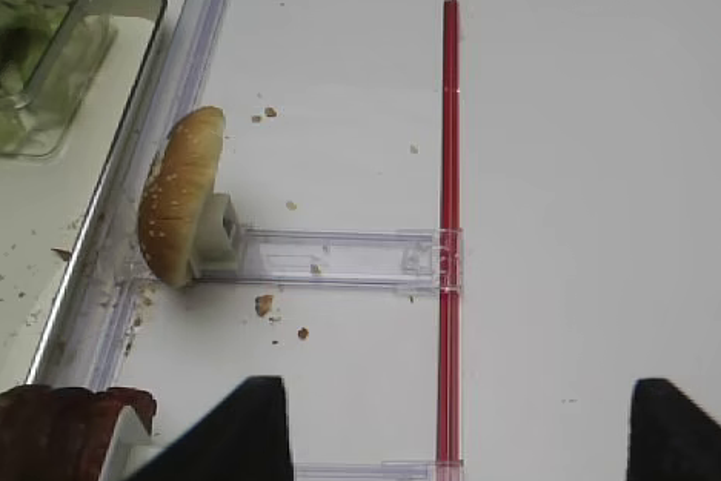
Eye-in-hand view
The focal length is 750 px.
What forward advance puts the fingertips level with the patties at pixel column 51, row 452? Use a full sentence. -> Along the gripper's pointing direction, the patties at pixel column 51, row 452 lies ahead of the fingertips by 5.0 in.
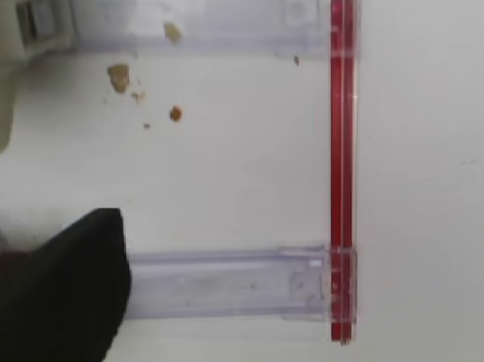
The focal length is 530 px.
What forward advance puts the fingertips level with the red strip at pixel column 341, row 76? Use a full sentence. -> Along the gripper's pointing direction, the red strip at pixel column 341, row 76 lies ahead of the fingertips by 4.7 in.
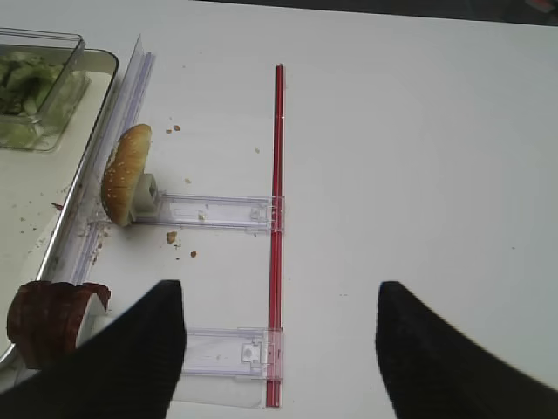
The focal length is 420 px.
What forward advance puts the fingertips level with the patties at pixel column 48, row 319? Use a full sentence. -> Along the gripper's pointing direction, the patties at pixel column 48, row 319 lies ahead of the fingertips by 5.1 in.
